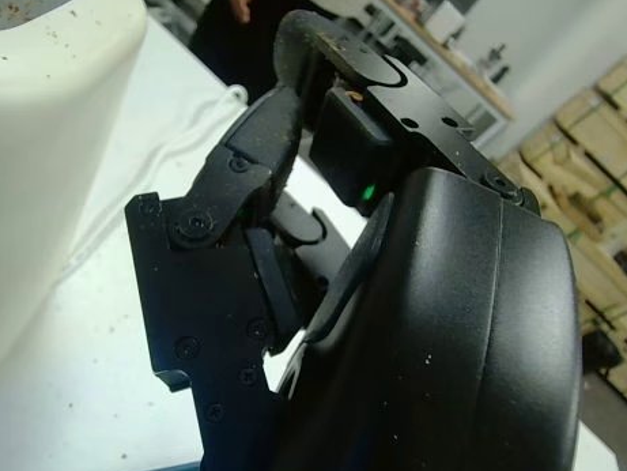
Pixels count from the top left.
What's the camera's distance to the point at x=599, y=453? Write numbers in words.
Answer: forty-seven centimetres
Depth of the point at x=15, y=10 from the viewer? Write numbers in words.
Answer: eleven centimetres
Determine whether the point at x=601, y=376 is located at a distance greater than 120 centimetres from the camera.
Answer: yep
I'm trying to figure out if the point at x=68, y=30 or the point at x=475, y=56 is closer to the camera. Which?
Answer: the point at x=68, y=30
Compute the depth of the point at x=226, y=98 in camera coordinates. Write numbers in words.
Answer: forty-nine centimetres
